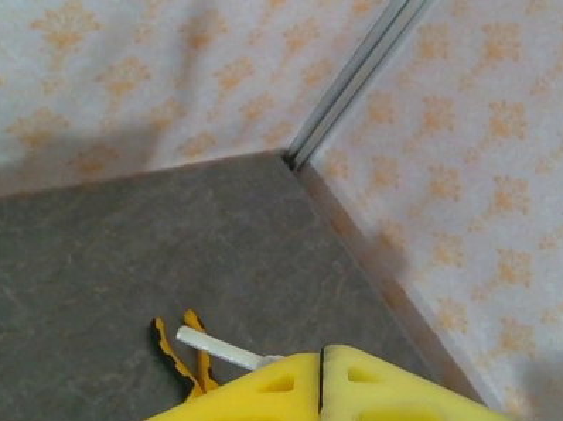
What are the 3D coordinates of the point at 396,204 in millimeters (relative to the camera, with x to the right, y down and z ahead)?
(169, -10, 807)

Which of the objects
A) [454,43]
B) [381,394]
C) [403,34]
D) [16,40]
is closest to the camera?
[381,394]

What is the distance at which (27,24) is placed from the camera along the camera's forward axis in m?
0.46

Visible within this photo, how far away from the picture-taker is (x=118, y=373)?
0.55 metres

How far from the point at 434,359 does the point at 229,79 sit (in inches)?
18.71

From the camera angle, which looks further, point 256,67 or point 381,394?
point 256,67

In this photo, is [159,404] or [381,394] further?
[159,404]

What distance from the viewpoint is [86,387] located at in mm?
530

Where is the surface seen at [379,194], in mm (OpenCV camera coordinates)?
(148, -25, 825)

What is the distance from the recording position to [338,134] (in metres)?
0.86

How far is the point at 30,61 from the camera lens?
48.8 cm

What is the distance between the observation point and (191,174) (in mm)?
756

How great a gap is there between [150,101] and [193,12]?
12.1 cm

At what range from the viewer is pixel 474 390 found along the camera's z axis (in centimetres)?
77.1

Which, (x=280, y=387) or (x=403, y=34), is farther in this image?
(x=403, y=34)

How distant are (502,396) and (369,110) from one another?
1.430 feet

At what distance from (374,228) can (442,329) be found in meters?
0.18

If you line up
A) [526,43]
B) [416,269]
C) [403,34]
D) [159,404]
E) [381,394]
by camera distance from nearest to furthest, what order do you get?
[381,394]
[159,404]
[526,43]
[403,34]
[416,269]

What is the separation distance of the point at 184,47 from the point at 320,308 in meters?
0.36

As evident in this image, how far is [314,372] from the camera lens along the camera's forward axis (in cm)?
8.2

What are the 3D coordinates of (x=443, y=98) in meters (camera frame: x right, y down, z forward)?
(0.214, -0.149, 0.714)

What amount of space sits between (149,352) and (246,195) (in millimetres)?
274

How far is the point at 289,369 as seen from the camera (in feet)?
0.28
